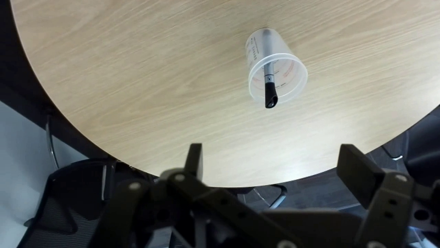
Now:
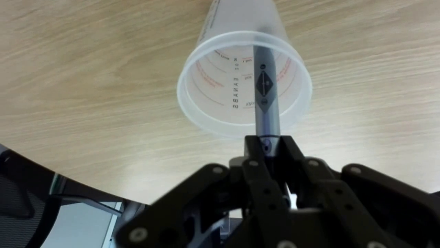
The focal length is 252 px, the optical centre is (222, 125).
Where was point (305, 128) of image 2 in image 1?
[302, 103]
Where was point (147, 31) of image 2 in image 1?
[211, 59]
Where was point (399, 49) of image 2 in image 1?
[346, 48]
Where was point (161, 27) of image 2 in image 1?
[219, 55]
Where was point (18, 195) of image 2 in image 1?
[68, 209]
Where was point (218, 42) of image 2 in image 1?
[266, 60]
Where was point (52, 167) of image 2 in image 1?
[131, 162]
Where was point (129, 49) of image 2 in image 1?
[200, 70]
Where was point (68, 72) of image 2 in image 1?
[161, 89]
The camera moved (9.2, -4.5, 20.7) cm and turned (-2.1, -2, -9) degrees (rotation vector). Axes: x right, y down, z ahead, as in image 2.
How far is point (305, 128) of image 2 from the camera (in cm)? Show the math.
Match in image 1: (302, 103)
Lens distortion: small
Without the rotation = (302, 103) rotated by (2.1, 2, 9) degrees = (315, 107)
Shift in y = 107 - 128 = -21 px
Pixels from centre = 107 - 125 = -18 px
Depth = (focal length * move down - pixels from centre * move ahead) / shift = (252 * (-4.5) - (-18) * 20.7) / (-21) = (-1134 - (-372.6)) / (-21) = -761.4 / (-21) = 36.3 cm
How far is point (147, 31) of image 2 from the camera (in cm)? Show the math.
Match in image 1: (211, 59)
Lens distortion: small
Without the rotation = (211, 59) rotated by (2.1, 2, 9) degrees = (231, 49)
Shift in x = 231 - 147 = 84 px
Pixels from centre = 231 - 222 = 9 px
Depth = (focal length * move right - pixels from centre * move ahead) / shift = (252 * 9.2 - 9 * 20.7) / 84 = (2318.4 - 186.3) / 84 = 2132.1 / 84 = 25.4 cm
